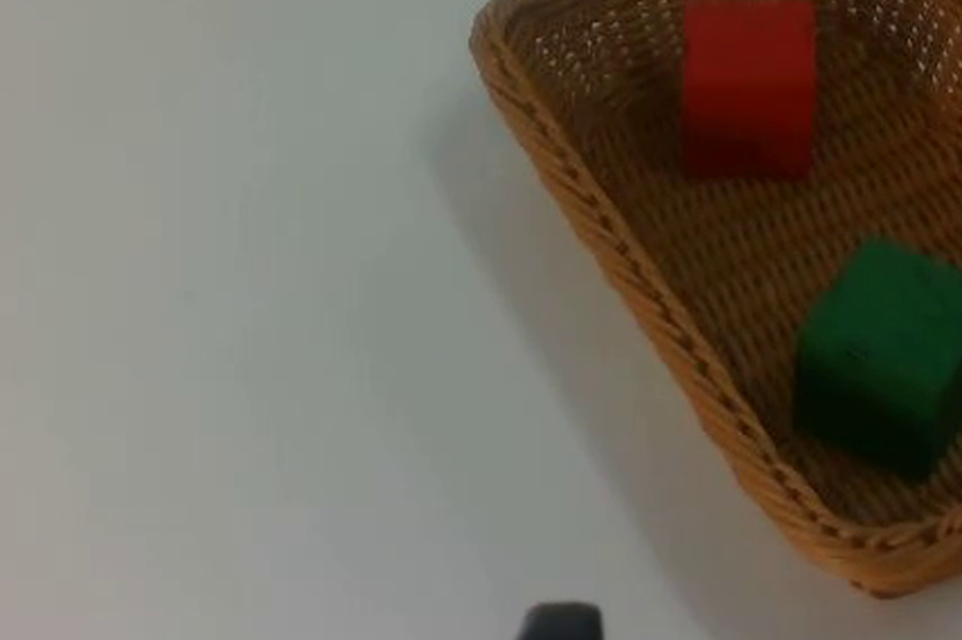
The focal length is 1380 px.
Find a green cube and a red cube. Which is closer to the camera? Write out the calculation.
Green cube: at (897, 341), depth ≈ 42.5 cm
Red cube: at (749, 86), depth ≈ 51.0 cm
Compare the depths: 42.5 < 51.0
Closer to the camera: green cube
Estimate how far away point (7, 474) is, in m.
0.484
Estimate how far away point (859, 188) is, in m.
0.542
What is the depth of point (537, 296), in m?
0.525
